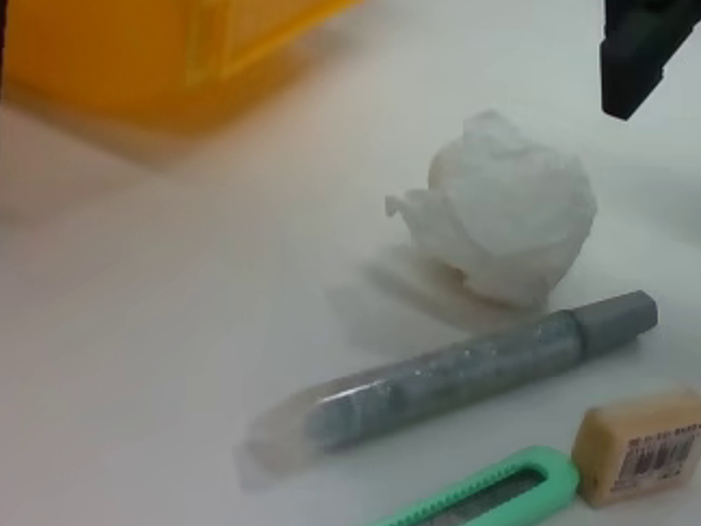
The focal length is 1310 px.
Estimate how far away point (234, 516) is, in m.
0.282
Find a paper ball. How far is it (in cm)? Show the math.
Location: (496, 213)
Edge pixels: (434, 160), (574, 261)
Size in pixels = √((574 − 434)² + (261 − 160)²) = 173 px
Physical size ≈ 4.8 cm
Depth = focal length × physical size ÷ size in pixels = 1310 × 4.8 ÷ 173 = 36.3 cm
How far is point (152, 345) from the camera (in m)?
0.324
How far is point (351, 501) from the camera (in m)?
0.294
